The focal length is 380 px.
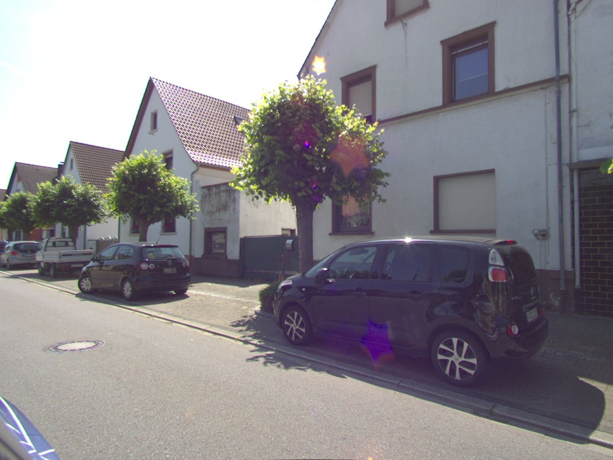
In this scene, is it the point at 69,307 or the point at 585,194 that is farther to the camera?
the point at 69,307

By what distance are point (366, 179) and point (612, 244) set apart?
5.08m

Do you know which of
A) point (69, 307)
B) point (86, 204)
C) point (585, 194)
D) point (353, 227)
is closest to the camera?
point (585, 194)

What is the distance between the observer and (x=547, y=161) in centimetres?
825

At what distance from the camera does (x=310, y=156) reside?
7.86 m

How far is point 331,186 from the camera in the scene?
29.1ft

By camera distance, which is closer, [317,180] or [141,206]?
[317,180]

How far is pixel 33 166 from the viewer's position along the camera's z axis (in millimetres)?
46688

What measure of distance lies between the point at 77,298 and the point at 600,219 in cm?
1322

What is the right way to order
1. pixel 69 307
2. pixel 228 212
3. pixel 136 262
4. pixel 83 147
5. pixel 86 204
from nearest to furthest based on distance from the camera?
pixel 69 307 < pixel 136 262 < pixel 228 212 < pixel 86 204 < pixel 83 147

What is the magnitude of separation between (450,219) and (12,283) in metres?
16.4

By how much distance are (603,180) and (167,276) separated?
10539 mm

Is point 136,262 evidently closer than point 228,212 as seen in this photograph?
Yes

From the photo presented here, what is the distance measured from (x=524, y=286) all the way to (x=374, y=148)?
4.36 metres

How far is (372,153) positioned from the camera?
27.7ft

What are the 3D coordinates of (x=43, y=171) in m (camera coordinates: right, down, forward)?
(-31.47, -6.78, 46.70)

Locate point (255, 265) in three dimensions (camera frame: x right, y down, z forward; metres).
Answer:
(-2.02, 1.37, 15.32)

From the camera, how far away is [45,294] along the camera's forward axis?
12.0 metres

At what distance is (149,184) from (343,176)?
9.13 meters

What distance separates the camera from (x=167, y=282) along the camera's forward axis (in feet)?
34.5

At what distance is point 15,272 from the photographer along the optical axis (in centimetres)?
2075

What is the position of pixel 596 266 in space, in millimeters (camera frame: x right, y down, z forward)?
(5913, 734, 7616)

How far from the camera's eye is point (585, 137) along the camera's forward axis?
25.7 feet
